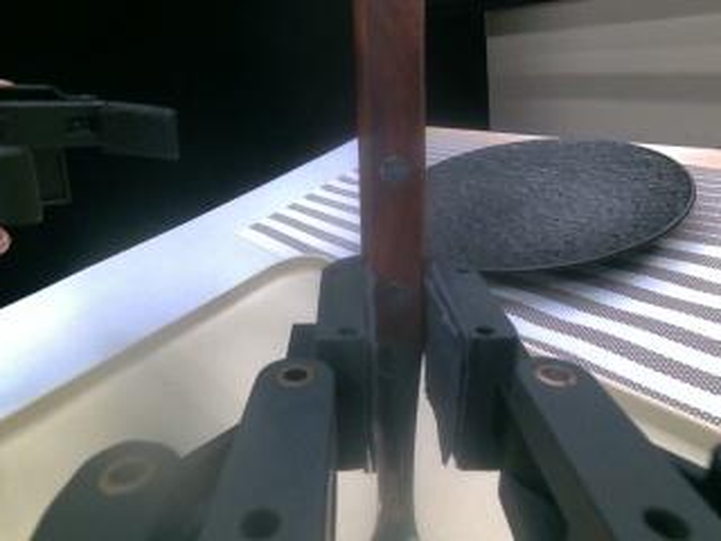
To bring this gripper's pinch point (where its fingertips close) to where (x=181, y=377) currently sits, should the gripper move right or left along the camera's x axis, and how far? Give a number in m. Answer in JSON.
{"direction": "left", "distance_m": 0.116}

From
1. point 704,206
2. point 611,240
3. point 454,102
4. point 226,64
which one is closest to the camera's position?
point 611,240

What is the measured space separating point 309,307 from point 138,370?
4.59 inches

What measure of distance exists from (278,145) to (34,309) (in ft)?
1.87

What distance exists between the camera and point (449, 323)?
0.259 ft

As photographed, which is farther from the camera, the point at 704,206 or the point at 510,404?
the point at 704,206

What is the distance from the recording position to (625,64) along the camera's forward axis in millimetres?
1327

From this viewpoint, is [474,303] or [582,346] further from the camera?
[582,346]

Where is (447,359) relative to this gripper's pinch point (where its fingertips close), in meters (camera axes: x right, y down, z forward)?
(0.007, 0.008, -0.034)

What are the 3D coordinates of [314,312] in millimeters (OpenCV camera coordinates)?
(-31, 27, 322)

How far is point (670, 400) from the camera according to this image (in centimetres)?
20.9

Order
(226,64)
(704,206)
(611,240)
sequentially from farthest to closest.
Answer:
(226,64) → (704,206) → (611,240)

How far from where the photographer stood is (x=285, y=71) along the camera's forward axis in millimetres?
893

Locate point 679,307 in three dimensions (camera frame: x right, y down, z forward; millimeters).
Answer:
(163, 19, 252)

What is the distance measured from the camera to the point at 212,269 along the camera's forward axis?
41.7 centimetres

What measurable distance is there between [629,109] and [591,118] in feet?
0.35

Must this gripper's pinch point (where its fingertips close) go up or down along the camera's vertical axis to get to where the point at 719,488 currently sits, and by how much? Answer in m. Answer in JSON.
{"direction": "down", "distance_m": 0.017}

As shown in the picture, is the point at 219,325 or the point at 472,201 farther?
the point at 472,201

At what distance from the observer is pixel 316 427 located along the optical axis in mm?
58

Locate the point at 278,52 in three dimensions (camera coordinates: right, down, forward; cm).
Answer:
(-14.9, -39.2, 87.7)

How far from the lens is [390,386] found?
0.09m

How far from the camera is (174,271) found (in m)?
0.43

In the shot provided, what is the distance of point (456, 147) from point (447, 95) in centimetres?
76.0

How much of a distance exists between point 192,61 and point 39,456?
0.69m

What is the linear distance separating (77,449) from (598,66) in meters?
1.53

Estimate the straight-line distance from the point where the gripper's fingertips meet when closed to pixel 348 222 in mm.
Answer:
323

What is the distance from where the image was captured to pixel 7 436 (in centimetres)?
27.7
